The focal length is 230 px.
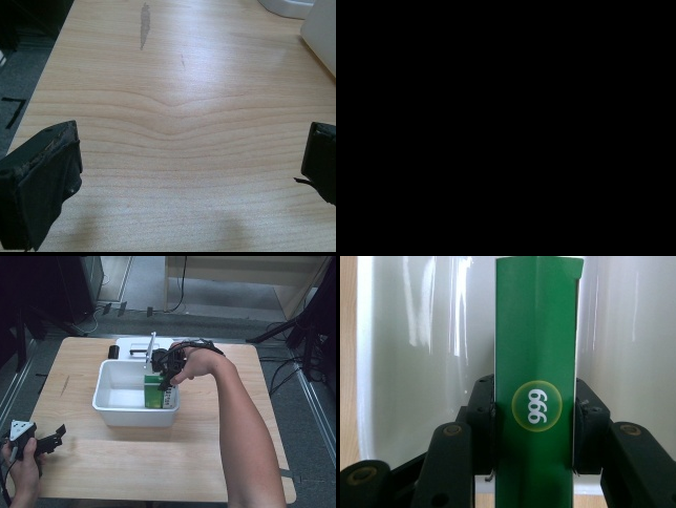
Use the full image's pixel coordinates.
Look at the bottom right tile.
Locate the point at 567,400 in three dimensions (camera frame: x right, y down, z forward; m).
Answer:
(0.020, 0.006, 0.078)

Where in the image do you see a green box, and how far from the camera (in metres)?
(535, 361), 0.077 metres

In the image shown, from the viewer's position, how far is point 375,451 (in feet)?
0.367

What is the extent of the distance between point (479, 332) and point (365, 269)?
0.431 feet

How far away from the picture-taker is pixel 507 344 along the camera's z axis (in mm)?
78

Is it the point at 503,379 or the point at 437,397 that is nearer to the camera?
the point at 503,379

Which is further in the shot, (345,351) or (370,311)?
(345,351)

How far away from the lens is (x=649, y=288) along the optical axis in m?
0.226

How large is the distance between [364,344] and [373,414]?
1.34 inches

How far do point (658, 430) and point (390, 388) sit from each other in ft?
0.768

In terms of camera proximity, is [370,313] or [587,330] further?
[587,330]

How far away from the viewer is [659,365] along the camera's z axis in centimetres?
22.4

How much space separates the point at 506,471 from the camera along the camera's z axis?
0.269 feet

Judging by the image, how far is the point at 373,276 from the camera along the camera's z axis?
106 mm

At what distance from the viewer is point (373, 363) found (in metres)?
0.109

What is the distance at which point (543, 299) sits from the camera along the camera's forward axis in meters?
0.075

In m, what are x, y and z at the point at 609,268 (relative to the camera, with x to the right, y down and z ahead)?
(0.100, -0.113, 0.224)

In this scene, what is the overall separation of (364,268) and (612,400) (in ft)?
0.759
